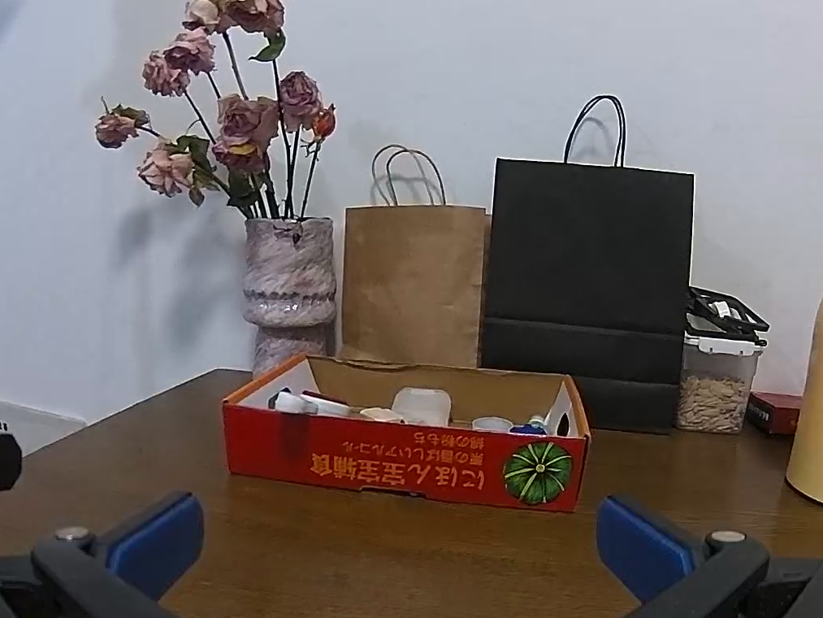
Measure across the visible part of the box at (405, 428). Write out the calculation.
True size ≈ 33.1 cm
Edge pixels: (223, 411), (587, 446)
Size in pixels = sqrt((587 - 223)^2 + (446 - 411)^2) = 366 px
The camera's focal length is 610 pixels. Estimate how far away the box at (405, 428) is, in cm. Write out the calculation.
Depth = focal length * true size / size in pixels = 610 * 33.1 / 366 = 55.2 cm
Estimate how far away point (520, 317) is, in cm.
75.5
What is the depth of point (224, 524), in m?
0.469
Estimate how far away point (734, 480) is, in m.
0.574
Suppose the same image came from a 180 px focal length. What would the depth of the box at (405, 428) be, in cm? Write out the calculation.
Depth = focal length * true size / size in pixels = 180 * 33.1 / 366 = 16.3 cm
